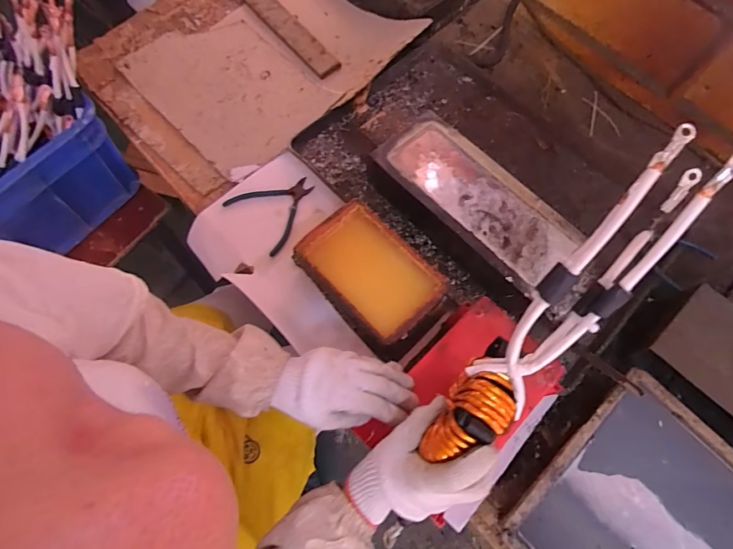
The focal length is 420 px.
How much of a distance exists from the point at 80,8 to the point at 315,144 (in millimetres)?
1626

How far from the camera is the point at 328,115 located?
750 millimetres

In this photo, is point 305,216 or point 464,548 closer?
point 305,216

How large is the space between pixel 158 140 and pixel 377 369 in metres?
0.61

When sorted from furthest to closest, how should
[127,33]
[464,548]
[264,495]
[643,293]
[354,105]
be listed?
1. [464,548]
2. [127,33]
3. [354,105]
4. [643,293]
5. [264,495]

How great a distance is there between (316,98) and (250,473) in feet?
2.14

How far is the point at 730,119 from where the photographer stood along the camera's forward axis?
0.77m

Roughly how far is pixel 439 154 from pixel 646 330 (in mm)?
414

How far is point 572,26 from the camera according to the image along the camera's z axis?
87.6cm

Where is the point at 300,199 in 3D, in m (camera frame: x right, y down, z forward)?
(-0.112, -0.127, 0.709)

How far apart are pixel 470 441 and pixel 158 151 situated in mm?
716

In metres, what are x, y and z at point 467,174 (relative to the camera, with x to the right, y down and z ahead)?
(0.157, -0.155, 0.653)

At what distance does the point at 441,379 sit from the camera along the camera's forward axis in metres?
0.51

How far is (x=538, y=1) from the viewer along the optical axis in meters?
0.88

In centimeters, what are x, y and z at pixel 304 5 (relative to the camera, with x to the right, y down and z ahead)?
(-13.7, -59.1, 92.5)

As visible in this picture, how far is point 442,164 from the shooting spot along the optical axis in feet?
2.15

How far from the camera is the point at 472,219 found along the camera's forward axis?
620mm

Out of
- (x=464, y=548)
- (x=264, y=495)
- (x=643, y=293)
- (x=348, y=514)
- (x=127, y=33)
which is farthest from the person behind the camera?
(x=464, y=548)

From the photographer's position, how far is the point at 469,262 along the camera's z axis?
2.210ft

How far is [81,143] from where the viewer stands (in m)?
0.68

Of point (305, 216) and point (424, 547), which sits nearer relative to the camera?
point (305, 216)

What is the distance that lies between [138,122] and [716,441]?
103.3cm

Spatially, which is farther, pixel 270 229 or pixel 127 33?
pixel 127 33
